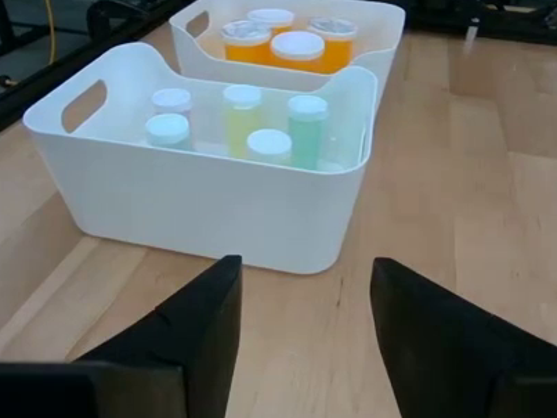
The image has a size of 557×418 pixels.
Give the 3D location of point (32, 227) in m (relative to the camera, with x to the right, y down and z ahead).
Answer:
(-0.163, 0.012, 0.291)

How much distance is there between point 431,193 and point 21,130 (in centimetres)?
34.5

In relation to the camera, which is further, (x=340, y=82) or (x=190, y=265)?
(x=340, y=82)

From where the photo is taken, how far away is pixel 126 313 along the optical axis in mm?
243

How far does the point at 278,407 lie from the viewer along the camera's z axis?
207mm

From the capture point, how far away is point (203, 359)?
0.070m

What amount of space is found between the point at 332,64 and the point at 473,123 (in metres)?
0.147

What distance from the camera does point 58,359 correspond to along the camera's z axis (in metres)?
0.220

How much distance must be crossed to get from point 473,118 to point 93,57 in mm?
395

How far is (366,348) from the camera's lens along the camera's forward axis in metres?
0.234

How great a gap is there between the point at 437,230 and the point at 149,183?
0.191 m

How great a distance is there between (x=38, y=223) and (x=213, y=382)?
26.3 cm

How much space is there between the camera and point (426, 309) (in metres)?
0.077

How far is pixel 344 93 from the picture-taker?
0.318 meters

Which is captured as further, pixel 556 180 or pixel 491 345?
pixel 556 180

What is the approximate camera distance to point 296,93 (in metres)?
0.332

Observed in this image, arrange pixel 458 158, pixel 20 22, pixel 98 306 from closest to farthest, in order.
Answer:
pixel 98 306 < pixel 458 158 < pixel 20 22

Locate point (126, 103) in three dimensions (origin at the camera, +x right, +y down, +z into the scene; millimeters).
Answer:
(-115, -80, 332)

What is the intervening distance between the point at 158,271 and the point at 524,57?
53.3cm

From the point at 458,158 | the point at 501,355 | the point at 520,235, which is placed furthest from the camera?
the point at 458,158

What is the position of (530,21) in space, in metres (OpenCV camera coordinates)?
(0.337, -0.252, 0.599)

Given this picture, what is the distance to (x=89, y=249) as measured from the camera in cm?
27.8

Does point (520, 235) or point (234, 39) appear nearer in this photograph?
point (520, 235)
